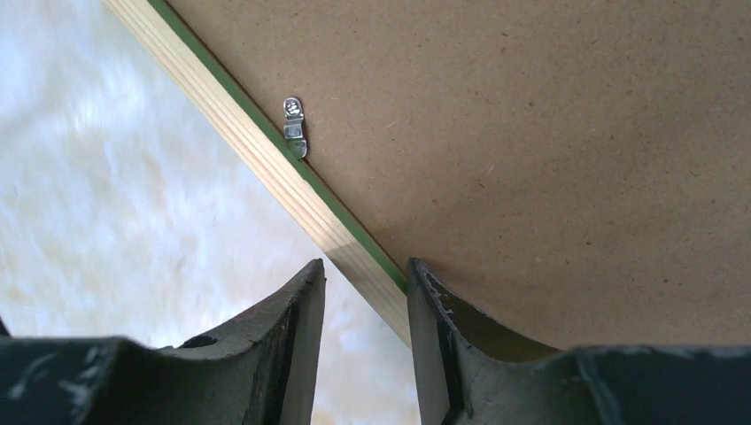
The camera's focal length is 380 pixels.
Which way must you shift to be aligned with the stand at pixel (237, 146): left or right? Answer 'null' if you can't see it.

null

